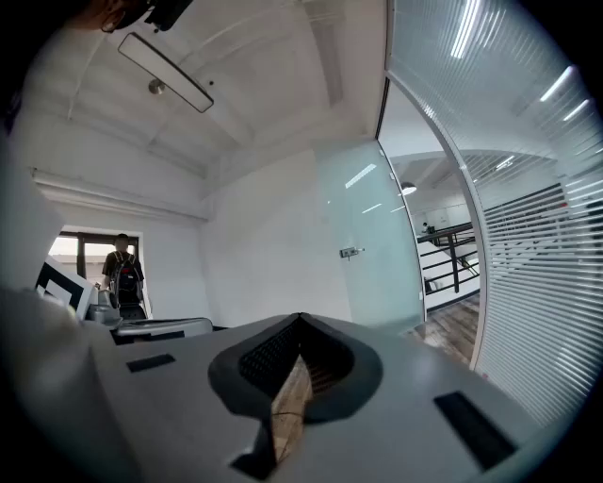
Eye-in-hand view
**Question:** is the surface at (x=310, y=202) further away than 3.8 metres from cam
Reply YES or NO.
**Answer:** NO.

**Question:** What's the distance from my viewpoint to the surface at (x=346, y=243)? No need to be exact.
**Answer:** 1.6 metres.

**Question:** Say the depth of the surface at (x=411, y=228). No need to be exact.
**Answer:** 1.4 metres.

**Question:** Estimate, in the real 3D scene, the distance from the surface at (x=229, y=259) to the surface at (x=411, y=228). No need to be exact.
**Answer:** 2.5 metres.

